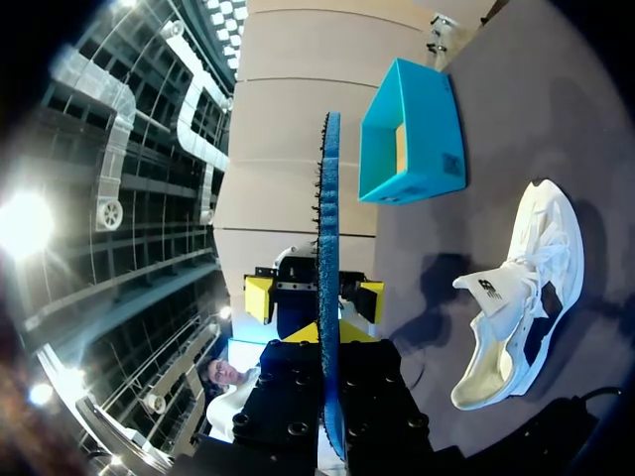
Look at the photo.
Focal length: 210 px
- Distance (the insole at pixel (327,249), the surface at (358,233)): 164 cm.
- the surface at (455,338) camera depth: 34 cm.
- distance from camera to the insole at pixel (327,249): 8 cm.
